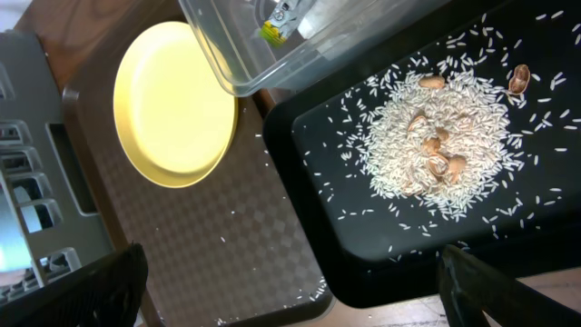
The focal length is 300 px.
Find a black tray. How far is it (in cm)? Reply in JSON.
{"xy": [372, 282], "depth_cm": 26.9}
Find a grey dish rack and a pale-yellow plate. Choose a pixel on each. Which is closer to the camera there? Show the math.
Grey dish rack: pixel (39, 166), depth ≈ 39.4 cm
Pale-yellow plate: pixel (174, 108), depth ≈ 35.1 cm
Depths: 35.1 < 39.4
Closer to the camera: pale-yellow plate
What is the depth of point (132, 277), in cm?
8.9
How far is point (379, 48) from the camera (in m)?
0.23
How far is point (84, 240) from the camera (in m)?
0.40
